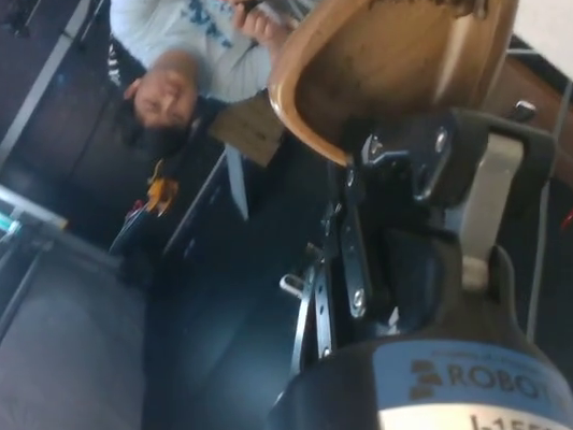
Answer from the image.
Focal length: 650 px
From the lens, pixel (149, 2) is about 1.80 m away.
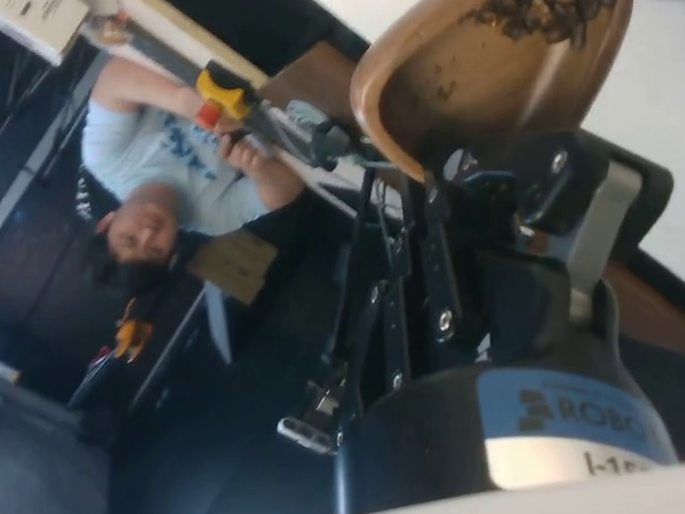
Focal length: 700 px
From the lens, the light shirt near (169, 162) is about 1.84 m away.
